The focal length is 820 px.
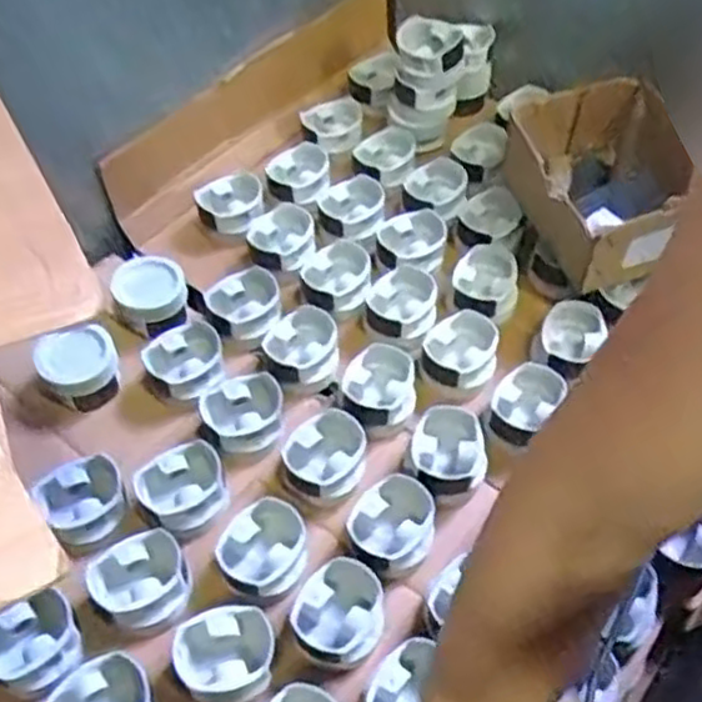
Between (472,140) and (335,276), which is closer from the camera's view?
(335,276)

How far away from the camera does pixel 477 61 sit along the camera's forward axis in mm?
1017

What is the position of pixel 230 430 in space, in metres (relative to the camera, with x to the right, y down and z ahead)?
(-0.110, 0.073, 0.751)

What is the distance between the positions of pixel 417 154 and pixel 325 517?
0.491m

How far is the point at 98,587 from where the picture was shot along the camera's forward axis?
66.8cm

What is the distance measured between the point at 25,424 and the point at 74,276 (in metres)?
0.397

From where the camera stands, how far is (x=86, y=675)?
61.2 centimetres

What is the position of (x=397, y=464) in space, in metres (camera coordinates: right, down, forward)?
(0.044, 0.107, 0.773)

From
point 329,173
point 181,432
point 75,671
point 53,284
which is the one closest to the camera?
point 53,284

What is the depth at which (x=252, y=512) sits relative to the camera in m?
0.701

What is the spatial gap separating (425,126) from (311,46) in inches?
7.83

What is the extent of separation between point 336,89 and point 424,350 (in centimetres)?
47.1

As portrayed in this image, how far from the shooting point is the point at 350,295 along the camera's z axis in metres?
0.856

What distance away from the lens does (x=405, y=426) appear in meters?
0.774

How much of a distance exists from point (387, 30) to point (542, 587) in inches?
37.81

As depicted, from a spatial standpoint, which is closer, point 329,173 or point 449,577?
point 449,577

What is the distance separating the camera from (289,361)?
0.818 meters

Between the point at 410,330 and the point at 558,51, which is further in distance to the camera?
the point at 558,51

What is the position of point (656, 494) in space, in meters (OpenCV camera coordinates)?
(0.124, 0.058, 0.332)

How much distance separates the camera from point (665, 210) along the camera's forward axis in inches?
30.29

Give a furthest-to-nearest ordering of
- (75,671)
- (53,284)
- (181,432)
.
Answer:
(181,432) > (75,671) > (53,284)

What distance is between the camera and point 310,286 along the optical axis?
0.860m

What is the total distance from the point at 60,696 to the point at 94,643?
7.1cm
